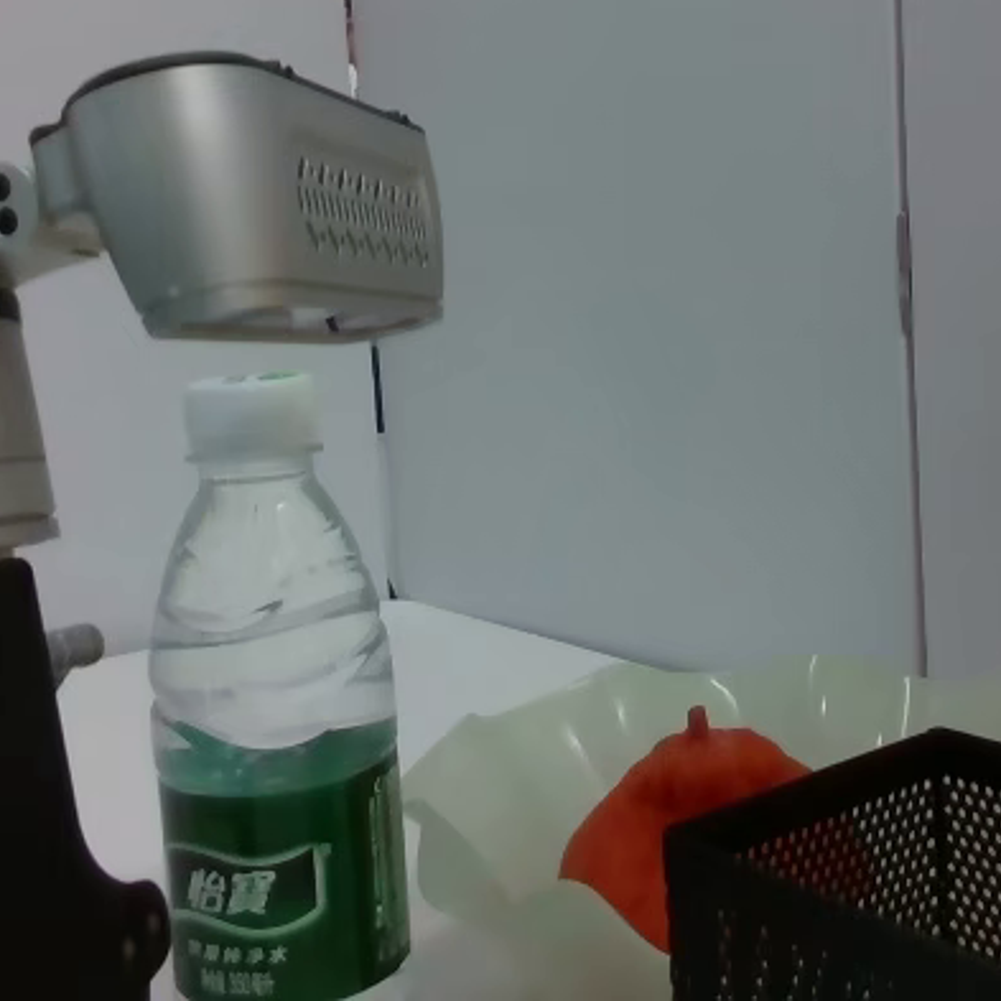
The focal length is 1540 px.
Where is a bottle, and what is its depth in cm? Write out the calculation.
Pixel: (276, 745)
Edge pixels: (154, 698), (393, 683)
Size in the image = √((393 − 154)² + (698 − 683)²) = 239 px
Actual size ≈ 5.8 cm
Depth = focal length × actual size / size in the image = 1540 × 5.8 / 239 = 37.4 cm
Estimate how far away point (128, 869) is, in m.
0.537
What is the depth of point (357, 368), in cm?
92.6
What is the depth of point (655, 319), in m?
0.727
